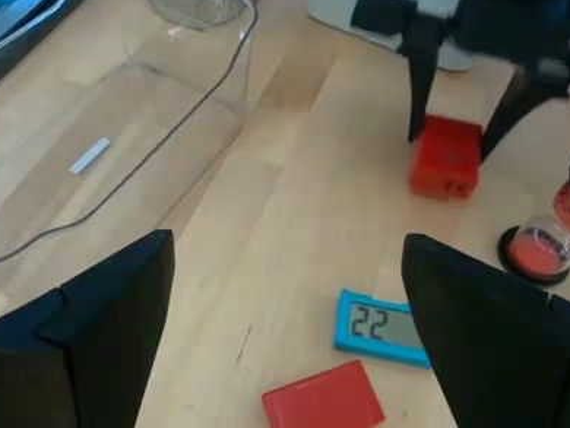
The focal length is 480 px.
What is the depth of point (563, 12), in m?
0.25
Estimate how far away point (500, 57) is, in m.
0.27
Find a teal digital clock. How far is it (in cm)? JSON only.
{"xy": [376, 330], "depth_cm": 29.2}
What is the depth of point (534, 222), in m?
0.32
